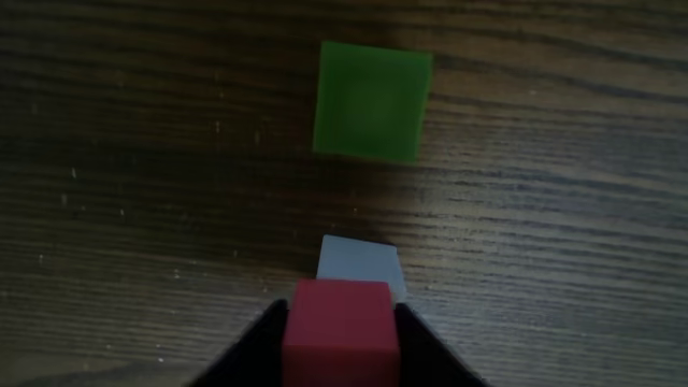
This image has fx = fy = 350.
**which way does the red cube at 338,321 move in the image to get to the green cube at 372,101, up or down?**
up

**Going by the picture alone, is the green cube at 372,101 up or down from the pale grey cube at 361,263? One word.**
up

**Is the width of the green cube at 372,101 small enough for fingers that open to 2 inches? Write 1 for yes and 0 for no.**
1

